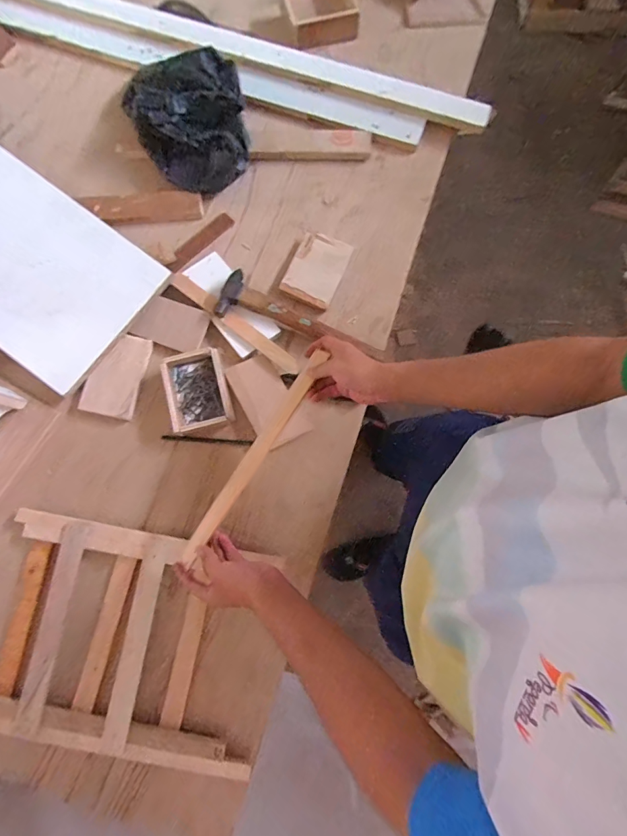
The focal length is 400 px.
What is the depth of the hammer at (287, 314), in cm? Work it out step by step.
Opposite edges: (236, 269), (351, 338)
Physical span across the view ≈ 23.4 cm
Span in the image = √((351 - 236)² + (338 - 269)²) = 134 px
Depth = focal length · physical span / span in the image = 400 · 23.4 / 134 = 69.9 cm
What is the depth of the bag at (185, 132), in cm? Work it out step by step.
Opposite edges: (204, 47), (204, 198)
Physical span across the view ≈ 28.2 cm
Span in the image = 198 - 47 = 151 px
Depth = focal length · physical span / span in the image = 400 · 28.2 / 151 = 74.7 cm
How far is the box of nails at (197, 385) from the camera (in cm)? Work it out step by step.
Opposite edges: (186, 353), (204, 428)
Physical span across the view ≈ 13.2 cm
Span in the image = √((204 - 186)² + (428 - 353)²) = 77 px
Depth = focal length · physical span / span in the image = 400 · 13.2 / 77 = 68.6 cm
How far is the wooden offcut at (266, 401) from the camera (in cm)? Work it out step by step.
Opposite edges: (249, 359), (292, 440)
Physical span across the view ≈ 15.9 cm
Span in the image = √((292 - 249)² + (440 - 359)²) = 92 px
Depth = focal length · physical span / span in the image = 400 · 15.9 / 92 = 69.1 cm
